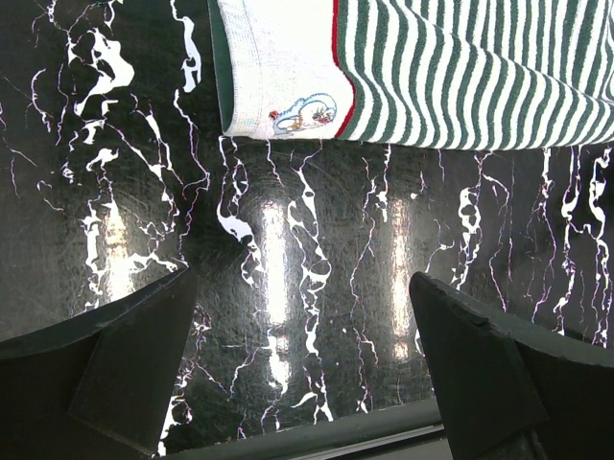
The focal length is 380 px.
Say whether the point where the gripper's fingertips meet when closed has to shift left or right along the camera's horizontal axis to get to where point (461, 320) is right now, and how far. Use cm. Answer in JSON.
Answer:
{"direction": "right", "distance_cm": 4.4}

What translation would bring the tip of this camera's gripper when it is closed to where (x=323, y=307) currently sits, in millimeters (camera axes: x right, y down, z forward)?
(15, 43, 167)

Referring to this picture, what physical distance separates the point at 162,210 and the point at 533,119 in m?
0.324

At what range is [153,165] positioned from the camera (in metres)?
0.266

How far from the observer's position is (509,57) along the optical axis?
1.111 ft

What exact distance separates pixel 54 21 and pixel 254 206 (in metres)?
0.178

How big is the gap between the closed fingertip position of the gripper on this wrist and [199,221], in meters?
0.155

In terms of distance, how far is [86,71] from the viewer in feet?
0.816

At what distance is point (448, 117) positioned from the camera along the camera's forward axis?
305 mm

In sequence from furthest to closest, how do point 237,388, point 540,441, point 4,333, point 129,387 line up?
point 237,388
point 4,333
point 129,387
point 540,441

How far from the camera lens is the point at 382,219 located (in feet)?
1.067

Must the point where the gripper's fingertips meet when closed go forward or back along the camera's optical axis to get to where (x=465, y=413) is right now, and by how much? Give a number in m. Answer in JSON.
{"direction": "back", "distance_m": 0.049}

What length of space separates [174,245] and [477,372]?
0.232 metres

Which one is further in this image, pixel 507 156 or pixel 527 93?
pixel 507 156

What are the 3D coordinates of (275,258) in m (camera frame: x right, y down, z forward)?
(-0.026, 0.020, 0.300)

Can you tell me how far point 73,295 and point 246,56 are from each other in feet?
0.661

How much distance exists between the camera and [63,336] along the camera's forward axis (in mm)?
80

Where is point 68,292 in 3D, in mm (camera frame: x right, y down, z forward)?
(-167, 41, 257)

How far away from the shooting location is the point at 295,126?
0.265 metres

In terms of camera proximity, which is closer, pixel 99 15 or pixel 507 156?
pixel 99 15

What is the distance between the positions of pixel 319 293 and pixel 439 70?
20.5 centimetres

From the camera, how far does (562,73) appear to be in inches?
14.13

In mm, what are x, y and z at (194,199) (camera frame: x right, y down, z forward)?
(-85, -25, 277)

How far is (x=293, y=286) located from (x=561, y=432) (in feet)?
0.814

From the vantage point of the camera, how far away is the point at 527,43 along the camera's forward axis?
1.132ft

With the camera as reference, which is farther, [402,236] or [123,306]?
[402,236]

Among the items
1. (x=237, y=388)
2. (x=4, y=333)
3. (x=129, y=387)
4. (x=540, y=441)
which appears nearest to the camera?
(x=540, y=441)
